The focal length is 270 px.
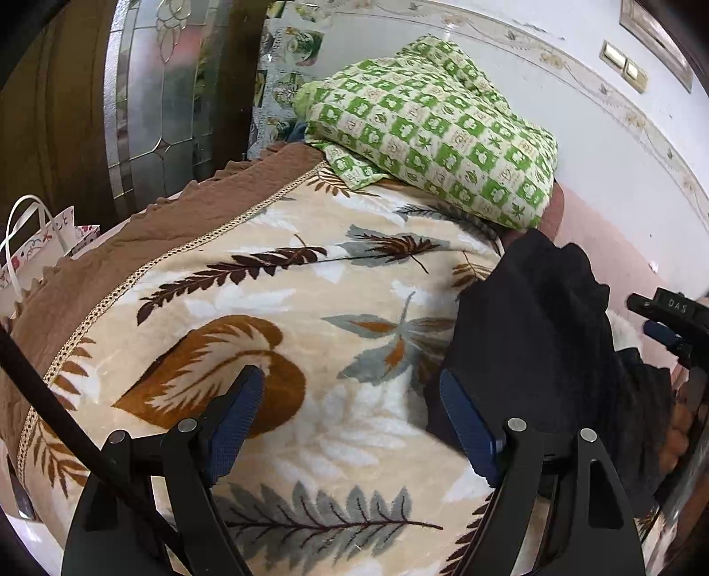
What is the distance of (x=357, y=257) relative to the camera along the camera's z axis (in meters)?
0.354

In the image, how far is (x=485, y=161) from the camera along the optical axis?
14.01 inches

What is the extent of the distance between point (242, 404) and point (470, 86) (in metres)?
0.757

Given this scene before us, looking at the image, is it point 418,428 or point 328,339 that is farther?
point 328,339

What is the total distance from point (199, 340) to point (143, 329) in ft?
0.218

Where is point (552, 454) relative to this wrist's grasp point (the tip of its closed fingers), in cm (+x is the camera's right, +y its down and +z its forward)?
(6.0, 1.3, -7.6)

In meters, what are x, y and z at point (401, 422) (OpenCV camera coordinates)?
(0.041, 0.108, 0.212)

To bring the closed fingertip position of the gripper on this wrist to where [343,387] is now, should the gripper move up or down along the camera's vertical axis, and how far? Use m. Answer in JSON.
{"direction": "down", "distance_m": 0.041}

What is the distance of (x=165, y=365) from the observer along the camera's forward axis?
0.593 ft

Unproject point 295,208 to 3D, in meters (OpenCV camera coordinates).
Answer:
(-0.089, -0.134, 0.400)

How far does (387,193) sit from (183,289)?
1.257ft

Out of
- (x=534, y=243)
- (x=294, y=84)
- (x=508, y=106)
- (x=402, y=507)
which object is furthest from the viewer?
(x=294, y=84)

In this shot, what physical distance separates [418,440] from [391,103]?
0.501m

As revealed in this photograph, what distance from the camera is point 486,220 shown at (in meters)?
0.483

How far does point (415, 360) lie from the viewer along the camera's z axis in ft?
0.869

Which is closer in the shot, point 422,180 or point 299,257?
point 299,257

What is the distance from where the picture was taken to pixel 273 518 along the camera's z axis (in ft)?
0.432

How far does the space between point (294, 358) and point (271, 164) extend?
0.388 meters

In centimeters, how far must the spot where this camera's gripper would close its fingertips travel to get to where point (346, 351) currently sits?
11.4

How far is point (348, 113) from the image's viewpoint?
1.365 ft

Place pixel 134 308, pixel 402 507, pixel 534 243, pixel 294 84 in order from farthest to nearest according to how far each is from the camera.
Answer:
pixel 294 84 > pixel 534 243 > pixel 134 308 > pixel 402 507

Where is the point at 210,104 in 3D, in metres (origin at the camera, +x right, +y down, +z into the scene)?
(-0.418, -0.563, 0.574)

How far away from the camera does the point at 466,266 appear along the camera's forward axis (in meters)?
0.415

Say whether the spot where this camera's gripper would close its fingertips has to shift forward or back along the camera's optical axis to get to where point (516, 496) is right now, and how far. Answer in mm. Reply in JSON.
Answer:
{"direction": "back", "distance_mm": 88}

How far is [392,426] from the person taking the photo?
0.679 feet

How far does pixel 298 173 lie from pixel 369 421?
423 millimetres
